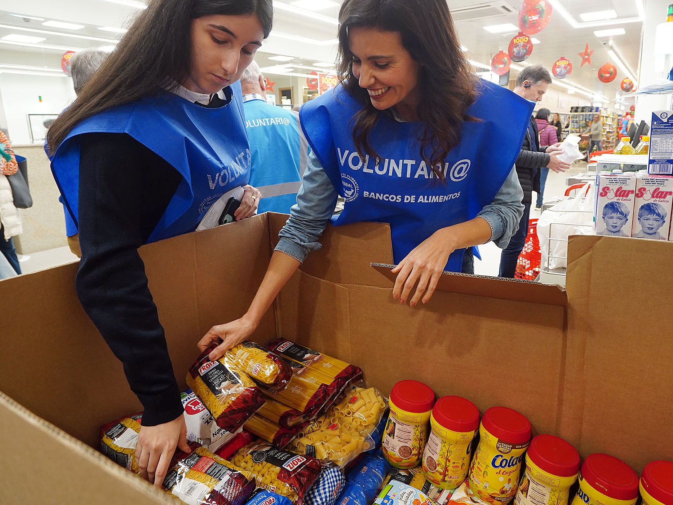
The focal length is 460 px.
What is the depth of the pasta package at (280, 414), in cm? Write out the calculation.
Opposite edges: (264, 403), (302, 422)
True span ≈ 9.8 cm
Apparent span = √((302 − 264)² + (422 − 403)²) = 42 px
Depth = focal length × true span ÷ apparent span = 460 × 9.8 ÷ 42 = 107.3 cm
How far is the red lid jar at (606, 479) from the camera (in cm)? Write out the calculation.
Opposite edges: (582, 463), (638, 494)
True span ≈ 11.5 cm
Apparent span = √((638 − 582)² + (494 − 463)²) = 64 px
Depth = focal length × true span ÷ apparent span = 460 × 11.5 ÷ 64 = 82.7 cm
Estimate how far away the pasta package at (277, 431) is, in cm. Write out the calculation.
Opposite edges: (243, 425), (295, 435)
True span ≈ 12.2 cm
Apparent span = √((295 − 243)² + (435 − 425)²) = 53 px
Depth = focal length × true span ÷ apparent span = 460 × 12.2 ÷ 53 = 105.9 cm
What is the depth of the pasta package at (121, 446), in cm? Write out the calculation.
Opposite edges: (140, 411), (136, 473)
True span ≈ 12.4 cm
Apparent span = √((140 − 136)² + (473 − 411)²) = 62 px
Depth = focal length × true span ÷ apparent span = 460 × 12.4 ÷ 62 = 92.0 cm
